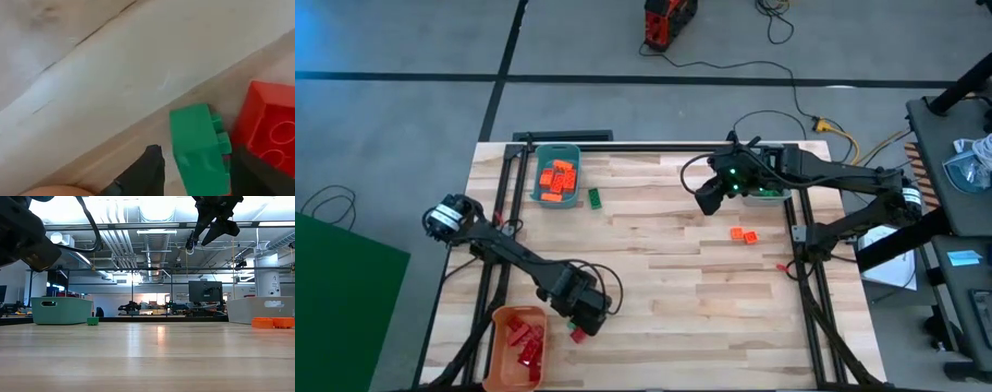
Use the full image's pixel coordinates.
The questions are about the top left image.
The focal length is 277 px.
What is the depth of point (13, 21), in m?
0.11
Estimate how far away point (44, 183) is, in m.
0.16
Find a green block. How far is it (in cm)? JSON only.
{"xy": [199, 152], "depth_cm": 11.0}
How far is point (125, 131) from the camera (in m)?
0.14
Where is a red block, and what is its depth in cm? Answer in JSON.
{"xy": [278, 136], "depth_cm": 12.2}
